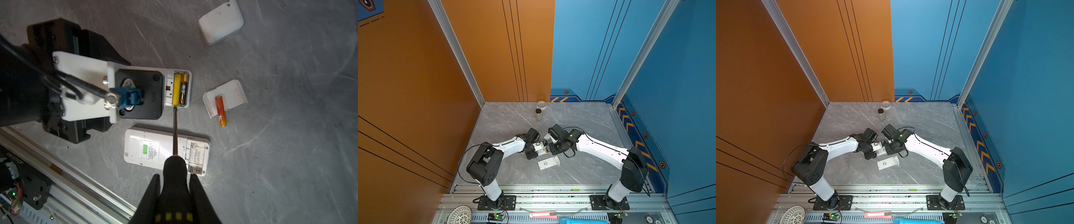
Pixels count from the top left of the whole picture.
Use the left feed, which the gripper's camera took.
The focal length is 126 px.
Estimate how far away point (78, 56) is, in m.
0.10
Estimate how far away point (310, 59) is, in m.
0.17
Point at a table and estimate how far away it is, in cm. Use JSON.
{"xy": [290, 155], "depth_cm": 18.3}
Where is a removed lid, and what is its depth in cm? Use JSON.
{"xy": [232, 91], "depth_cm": 18.5}
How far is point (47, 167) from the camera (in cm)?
27.7
